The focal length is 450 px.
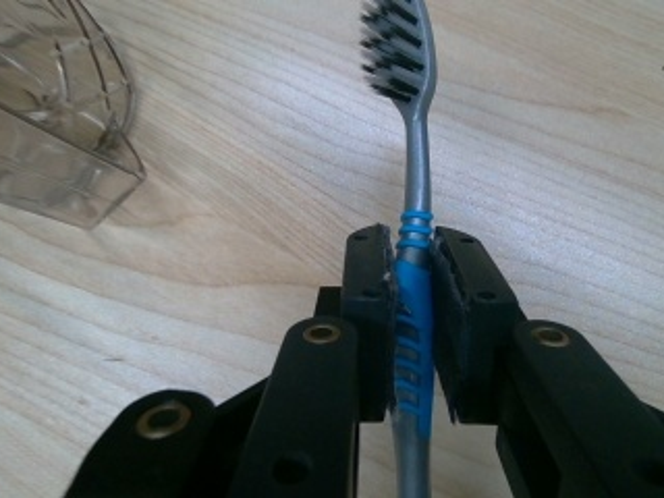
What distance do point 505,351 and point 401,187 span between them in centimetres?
8.6

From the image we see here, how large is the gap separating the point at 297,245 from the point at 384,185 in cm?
3.5

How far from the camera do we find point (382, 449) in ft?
0.443

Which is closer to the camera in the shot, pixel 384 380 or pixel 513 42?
pixel 384 380

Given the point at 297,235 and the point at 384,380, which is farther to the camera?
the point at 297,235

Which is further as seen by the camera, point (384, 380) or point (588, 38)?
point (588, 38)

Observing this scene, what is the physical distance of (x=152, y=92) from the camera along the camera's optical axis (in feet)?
0.557

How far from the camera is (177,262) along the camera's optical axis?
0.156 metres

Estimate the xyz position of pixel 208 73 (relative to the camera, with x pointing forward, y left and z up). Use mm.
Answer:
(169, 44, 64)

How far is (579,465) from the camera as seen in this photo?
0.048 meters

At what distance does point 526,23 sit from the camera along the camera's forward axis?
0.156m

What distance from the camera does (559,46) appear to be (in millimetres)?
153

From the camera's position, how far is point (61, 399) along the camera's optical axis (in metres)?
0.151

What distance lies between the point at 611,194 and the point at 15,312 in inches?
7.94

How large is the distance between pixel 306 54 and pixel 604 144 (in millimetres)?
109

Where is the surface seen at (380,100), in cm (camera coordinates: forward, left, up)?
(15.7, -1.7, 5.2)

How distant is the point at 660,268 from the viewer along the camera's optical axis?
0.134 meters
